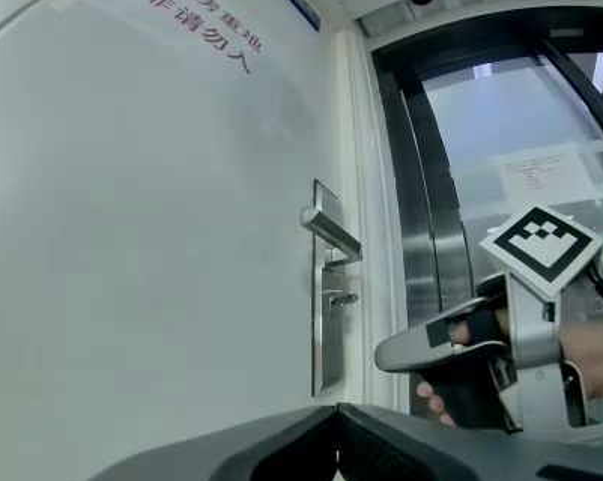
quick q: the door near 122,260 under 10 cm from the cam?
No
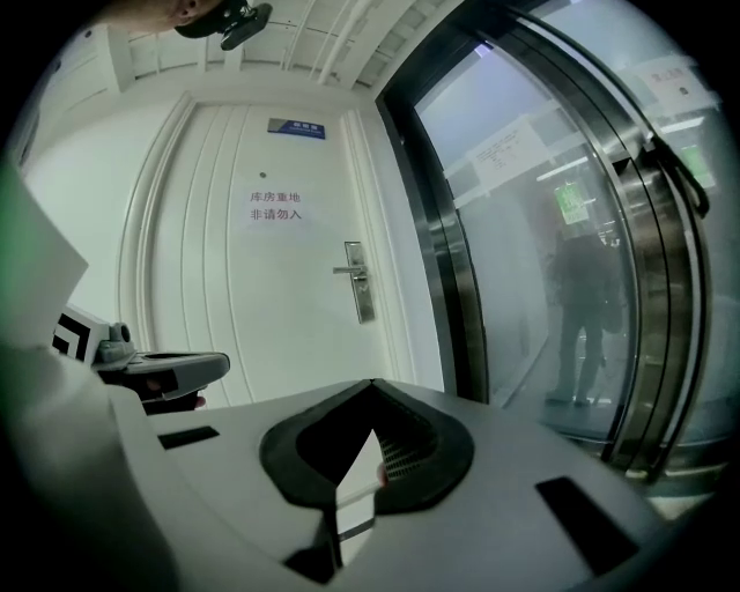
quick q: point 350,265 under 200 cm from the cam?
Yes
